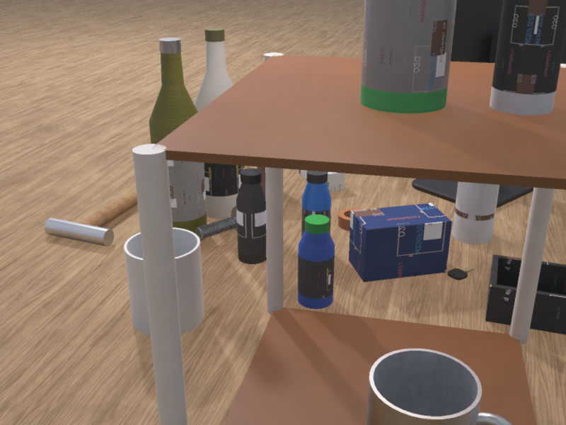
- straight-line distance the hammer at (93, 223) to the box at (399, 241) (mm): 476
- the bottle at (251, 218) ↔ the spot at pixel (366, 215) distance (mm): 159
- the bottle at (251, 218) range from camera (mm): 900
- closer: the hammer at (93, 223) or the spot at pixel (83, 60): hammer at (93, 223)
- farther-by the spot at pixel (531, 250) vs the spot at pixel (454, 3) (mm): 249
- camera depth of the box at (399, 241) (mm): 868
